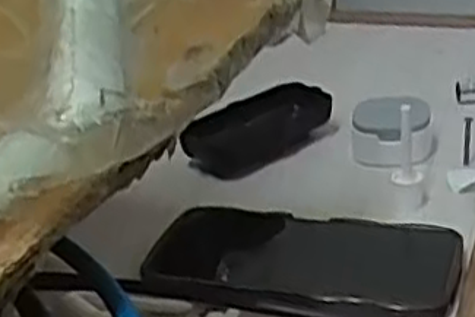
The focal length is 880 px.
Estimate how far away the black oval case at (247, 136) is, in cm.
63.4
